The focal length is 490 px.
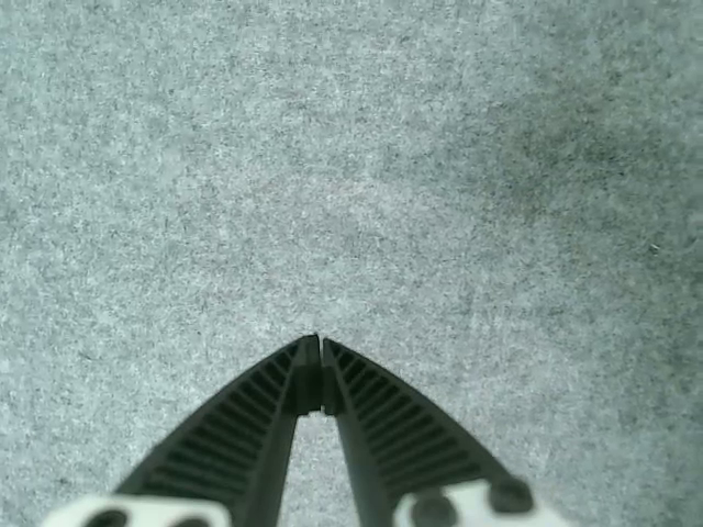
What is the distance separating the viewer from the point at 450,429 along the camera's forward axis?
0.296 feet

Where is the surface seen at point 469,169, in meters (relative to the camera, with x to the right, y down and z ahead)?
(0.061, -0.049, 0.254)

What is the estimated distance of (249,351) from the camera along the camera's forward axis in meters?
0.282

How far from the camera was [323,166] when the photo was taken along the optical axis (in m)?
0.267

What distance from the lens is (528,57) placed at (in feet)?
0.808

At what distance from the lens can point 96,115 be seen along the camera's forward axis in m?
0.288

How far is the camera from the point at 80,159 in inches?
11.46

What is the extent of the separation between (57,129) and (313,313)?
0.611 ft

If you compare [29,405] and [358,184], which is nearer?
[358,184]

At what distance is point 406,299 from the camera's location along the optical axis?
265 mm

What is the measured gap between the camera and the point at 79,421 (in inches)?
11.93

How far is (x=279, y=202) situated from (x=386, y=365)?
4.19 inches

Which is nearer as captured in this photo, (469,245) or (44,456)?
(469,245)

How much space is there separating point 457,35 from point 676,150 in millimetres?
120

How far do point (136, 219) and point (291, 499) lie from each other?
0.604ft

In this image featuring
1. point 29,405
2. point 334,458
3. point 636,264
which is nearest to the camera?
point 636,264

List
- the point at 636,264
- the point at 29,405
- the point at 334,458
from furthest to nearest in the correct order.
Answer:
the point at 29,405 → the point at 334,458 → the point at 636,264

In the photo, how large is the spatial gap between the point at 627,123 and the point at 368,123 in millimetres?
127

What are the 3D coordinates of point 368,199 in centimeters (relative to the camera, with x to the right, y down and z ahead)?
(1.0, -3.5, 26.4)

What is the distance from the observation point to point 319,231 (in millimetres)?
270

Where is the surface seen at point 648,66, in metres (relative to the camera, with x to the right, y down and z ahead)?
(0.144, -0.095, 0.239)
